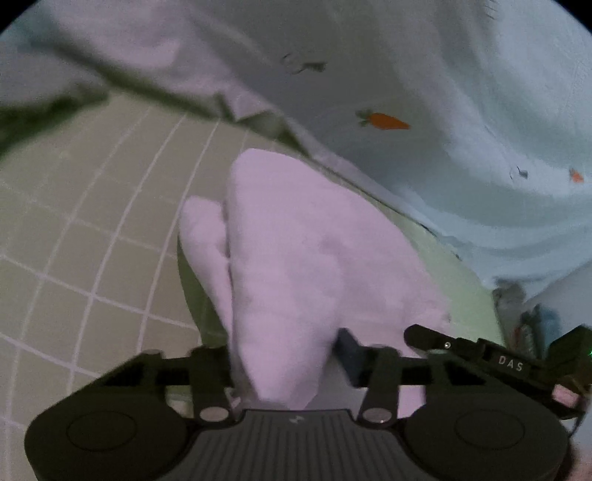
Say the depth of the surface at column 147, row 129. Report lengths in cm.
Somewhere near 18.6 centimetres.
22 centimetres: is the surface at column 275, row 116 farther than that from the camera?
Yes.
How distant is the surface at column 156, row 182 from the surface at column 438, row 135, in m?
About 0.355 metres apart.
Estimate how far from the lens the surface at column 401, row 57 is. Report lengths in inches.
Roughly 9.6 inches.
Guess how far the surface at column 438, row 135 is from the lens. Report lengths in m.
I'd estimate 0.329 metres.
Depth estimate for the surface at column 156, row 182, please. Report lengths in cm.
17.4 centimetres or so.
